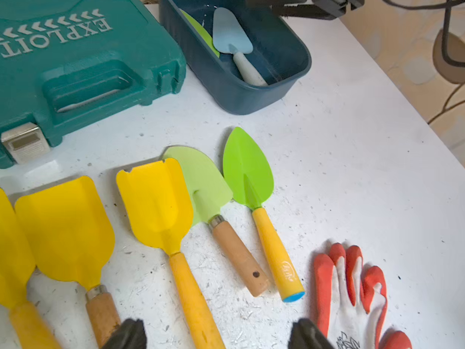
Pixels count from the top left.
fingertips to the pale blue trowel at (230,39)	44.2 cm
